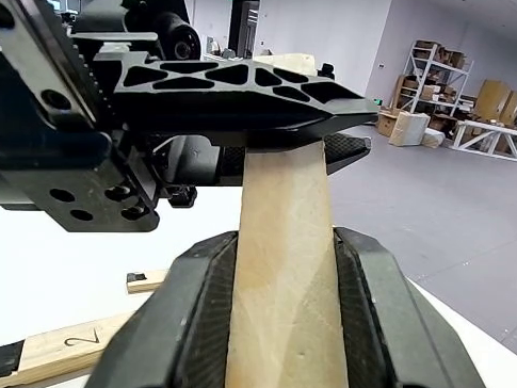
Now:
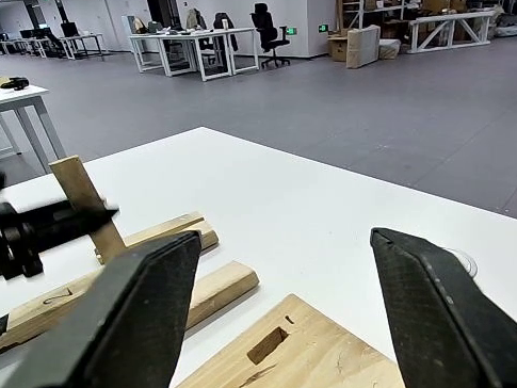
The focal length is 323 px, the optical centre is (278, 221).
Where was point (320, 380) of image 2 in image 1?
out of view
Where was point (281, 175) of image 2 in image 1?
hidden
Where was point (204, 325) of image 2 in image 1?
out of view
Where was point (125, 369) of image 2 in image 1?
on the gripper
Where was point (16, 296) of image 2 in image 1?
[34, 315]
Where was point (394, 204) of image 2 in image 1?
hidden
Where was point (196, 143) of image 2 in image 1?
hidden
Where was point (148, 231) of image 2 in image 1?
hidden
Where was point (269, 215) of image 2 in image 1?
hidden
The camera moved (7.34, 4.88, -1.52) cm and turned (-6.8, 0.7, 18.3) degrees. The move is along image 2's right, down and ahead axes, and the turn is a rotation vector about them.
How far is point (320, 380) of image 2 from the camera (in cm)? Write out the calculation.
Match in image 1: out of view, so can't triangulate
Depth ~ 22.1 cm
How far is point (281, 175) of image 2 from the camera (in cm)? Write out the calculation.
Match in image 1: hidden, so can't triangulate
Depth ~ 56.7 cm
